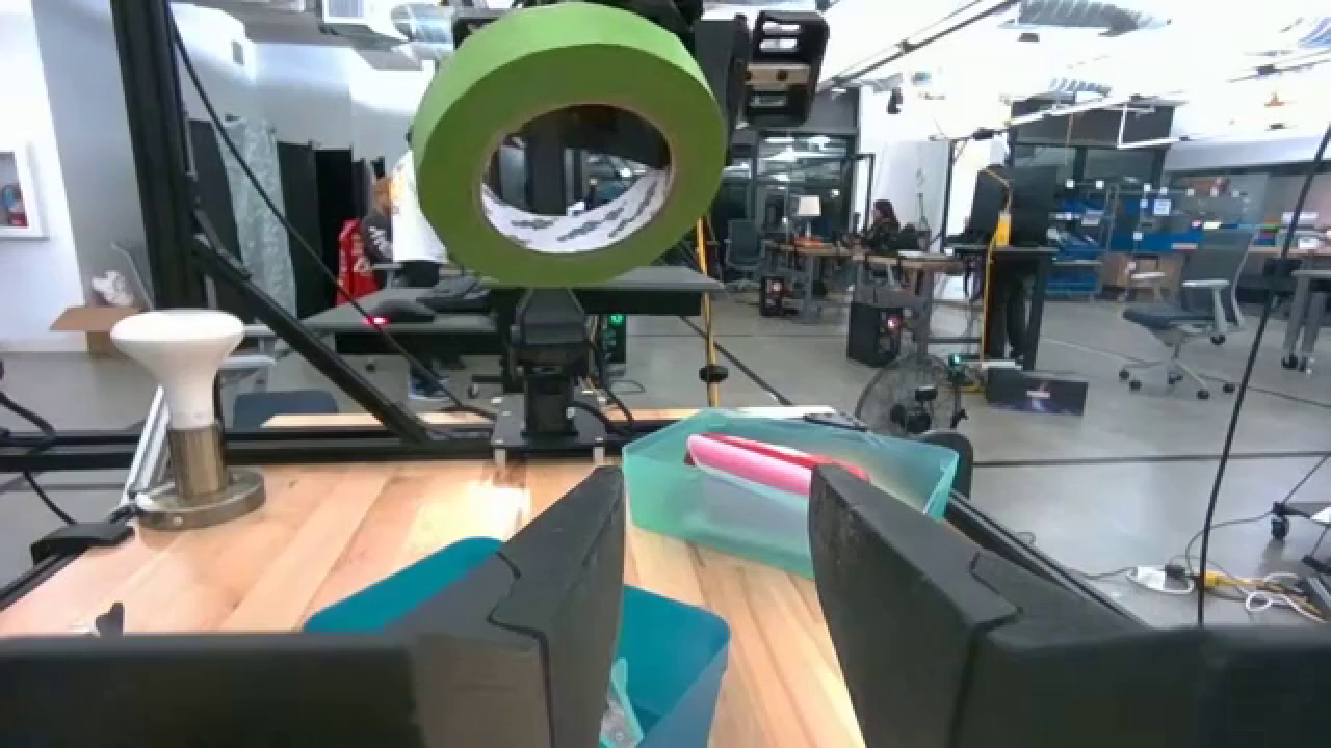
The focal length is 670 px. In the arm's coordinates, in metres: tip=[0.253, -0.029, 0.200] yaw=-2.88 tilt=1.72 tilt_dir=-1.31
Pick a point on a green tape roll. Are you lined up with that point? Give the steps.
Green tape roll: pixel (562, 55)
Spot straight below the gripper: below the picture
Gap right in the picture ≈ -0.046 m
Gap up in the picture ≈ 0.137 m
Picture right, in the arm's axes = (cos(yaw), sin(yaw)) = (cos(-2.88), sin(-2.88)) = (-0.966, -0.259)
Picture up, in the arm's axes = (-sin(yaw), cos(yaw)) = (0.259, -0.966)
Move = gap right × picture right + gap up × picture up = -0.046 × (-0.966, -0.259) + 0.137 × (0.259, -0.966) = (0.080, -0.120) m
Target = tip + move = (0.253, -0.029) + (0.080, -0.120) = (0.333, -0.149) m
Distance to move = √(0.080² + (-0.120)²) = 0.144 m
Lined up (within 0.02 m)? 0.144 ≥ 0.02, so no
